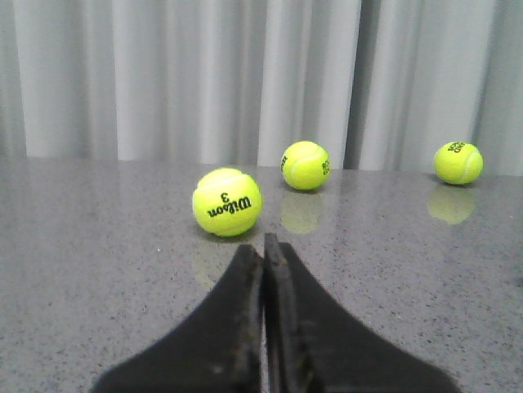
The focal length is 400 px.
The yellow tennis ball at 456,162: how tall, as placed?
I'd say 2.3 inches.
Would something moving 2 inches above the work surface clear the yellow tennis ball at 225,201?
No
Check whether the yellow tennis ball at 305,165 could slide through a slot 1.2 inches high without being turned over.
No
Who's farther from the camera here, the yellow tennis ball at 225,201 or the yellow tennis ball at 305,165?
Looks like the yellow tennis ball at 305,165.
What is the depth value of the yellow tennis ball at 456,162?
The camera is 23.1 inches from the yellow tennis ball at 456,162.
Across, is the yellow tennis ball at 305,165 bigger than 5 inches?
No
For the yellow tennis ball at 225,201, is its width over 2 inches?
Yes
